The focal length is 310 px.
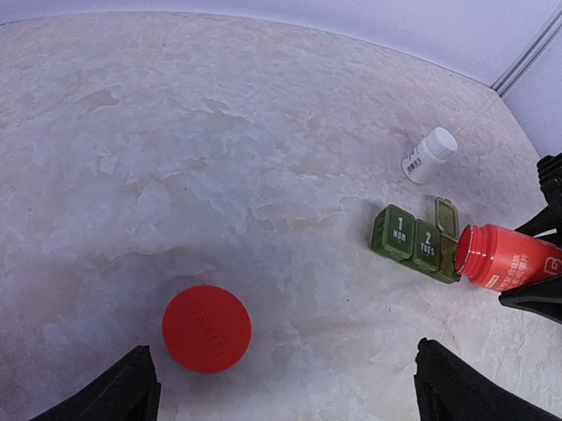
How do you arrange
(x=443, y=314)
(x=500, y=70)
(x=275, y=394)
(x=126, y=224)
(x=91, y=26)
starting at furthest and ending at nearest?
1. (x=500, y=70)
2. (x=91, y=26)
3. (x=443, y=314)
4. (x=126, y=224)
5. (x=275, y=394)

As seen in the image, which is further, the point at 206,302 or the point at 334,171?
the point at 334,171

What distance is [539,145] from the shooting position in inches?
21.95

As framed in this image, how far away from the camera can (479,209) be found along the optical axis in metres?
0.322

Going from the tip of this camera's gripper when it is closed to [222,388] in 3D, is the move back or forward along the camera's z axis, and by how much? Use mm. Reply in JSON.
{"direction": "forward", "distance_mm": 68}

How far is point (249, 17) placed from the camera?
0.414 m

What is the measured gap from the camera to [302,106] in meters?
0.308

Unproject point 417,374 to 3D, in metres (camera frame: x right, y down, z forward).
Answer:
(0.047, 0.057, 0.091)

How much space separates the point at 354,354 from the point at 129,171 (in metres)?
0.211

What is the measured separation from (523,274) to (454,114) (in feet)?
1.070

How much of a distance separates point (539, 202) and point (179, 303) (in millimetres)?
553

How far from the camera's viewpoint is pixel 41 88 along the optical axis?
22.5 cm

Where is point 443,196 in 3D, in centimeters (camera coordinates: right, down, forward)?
(17.7, -1.6, 30.8)

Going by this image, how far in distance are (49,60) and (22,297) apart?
25.9cm

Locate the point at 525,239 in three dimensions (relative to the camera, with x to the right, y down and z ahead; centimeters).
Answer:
(19.0, 2.2, 19.0)

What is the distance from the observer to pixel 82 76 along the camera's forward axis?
0.806ft

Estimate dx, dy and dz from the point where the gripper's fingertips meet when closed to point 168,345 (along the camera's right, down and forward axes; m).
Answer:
(-0.063, 0.022, 0.057)

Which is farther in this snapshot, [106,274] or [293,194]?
[293,194]

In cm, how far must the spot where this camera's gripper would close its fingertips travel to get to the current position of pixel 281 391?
9.8

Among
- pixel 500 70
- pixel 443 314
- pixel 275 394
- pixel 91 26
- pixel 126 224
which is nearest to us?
pixel 275 394

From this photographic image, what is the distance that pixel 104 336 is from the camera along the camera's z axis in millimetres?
155

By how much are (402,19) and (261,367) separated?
0.570 metres

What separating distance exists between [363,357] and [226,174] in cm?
17.1

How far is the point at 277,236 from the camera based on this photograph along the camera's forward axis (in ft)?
0.738

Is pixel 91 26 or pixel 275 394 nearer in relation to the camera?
pixel 275 394

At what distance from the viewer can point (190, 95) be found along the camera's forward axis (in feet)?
0.888

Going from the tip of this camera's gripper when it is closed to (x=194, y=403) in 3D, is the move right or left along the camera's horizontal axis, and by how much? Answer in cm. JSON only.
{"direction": "left", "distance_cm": 5.2}
